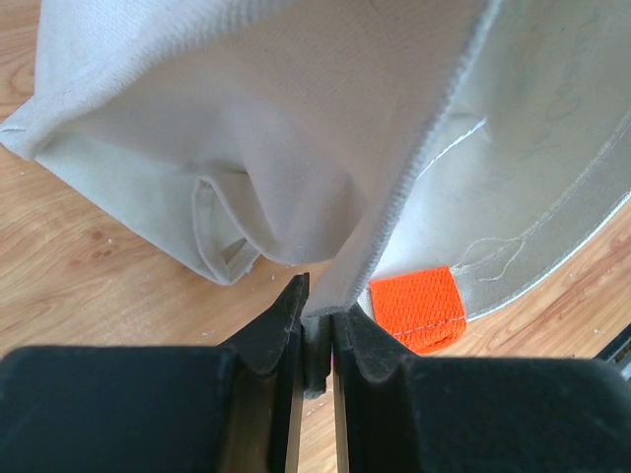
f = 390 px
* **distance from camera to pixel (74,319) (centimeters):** 21
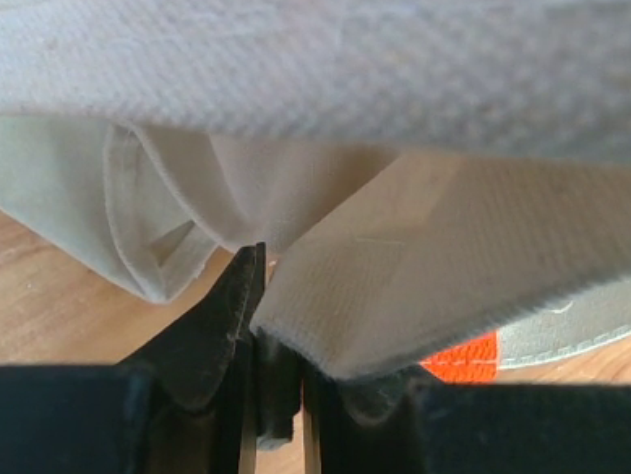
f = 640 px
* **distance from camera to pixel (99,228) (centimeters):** 22
